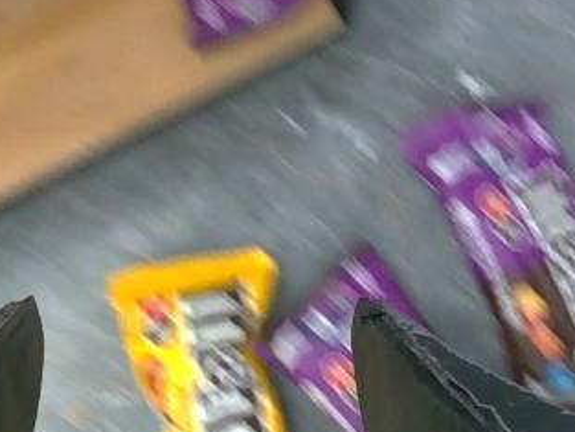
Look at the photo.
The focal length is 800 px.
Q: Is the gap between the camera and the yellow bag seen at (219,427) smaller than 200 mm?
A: No.
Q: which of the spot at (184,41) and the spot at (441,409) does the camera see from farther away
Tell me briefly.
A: The spot at (184,41) is the farther one.
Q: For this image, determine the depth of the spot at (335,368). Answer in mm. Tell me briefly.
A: Close to 307 mm.
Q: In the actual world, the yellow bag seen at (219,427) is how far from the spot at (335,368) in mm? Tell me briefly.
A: It's about 49 mm.
